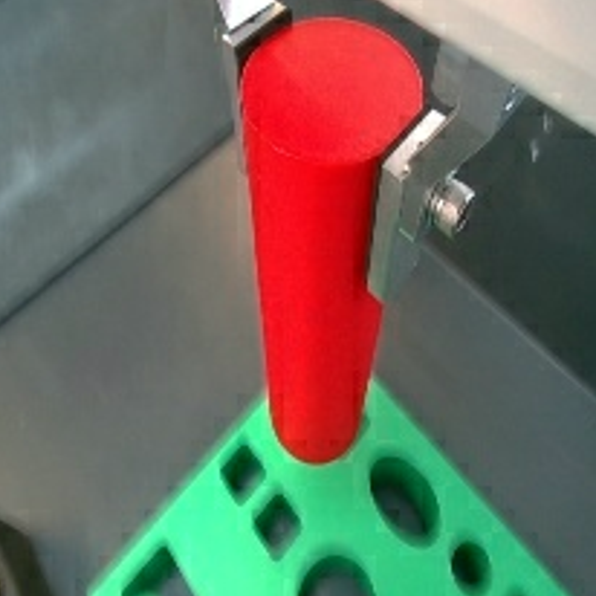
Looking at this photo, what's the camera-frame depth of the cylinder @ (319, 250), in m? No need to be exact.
The depth is 0.13 m.
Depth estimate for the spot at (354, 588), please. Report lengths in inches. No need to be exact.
13 in, roughly.
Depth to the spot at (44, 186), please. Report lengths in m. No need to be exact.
About 0.48 m.
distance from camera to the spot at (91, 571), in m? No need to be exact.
0.36 m or so.
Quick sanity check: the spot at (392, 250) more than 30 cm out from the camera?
no
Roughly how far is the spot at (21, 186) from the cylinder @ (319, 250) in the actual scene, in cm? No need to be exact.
~46 cm
